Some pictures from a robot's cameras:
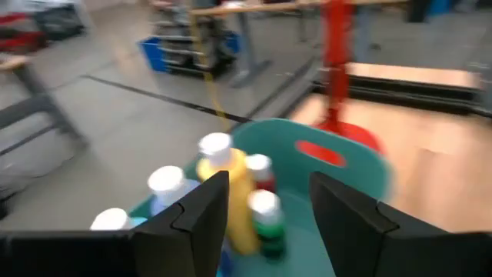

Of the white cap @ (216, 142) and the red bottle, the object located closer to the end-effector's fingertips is the white cap.
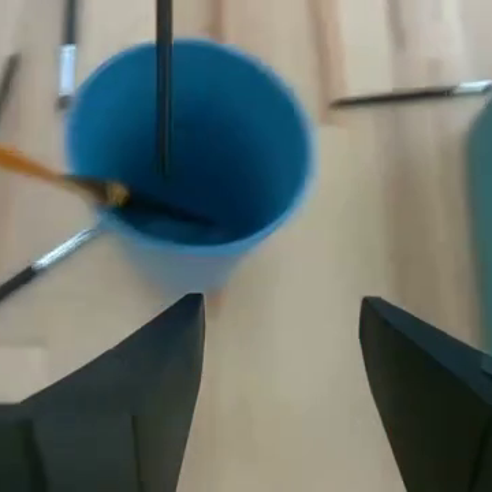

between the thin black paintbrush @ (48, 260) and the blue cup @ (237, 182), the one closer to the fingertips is the blue cup.
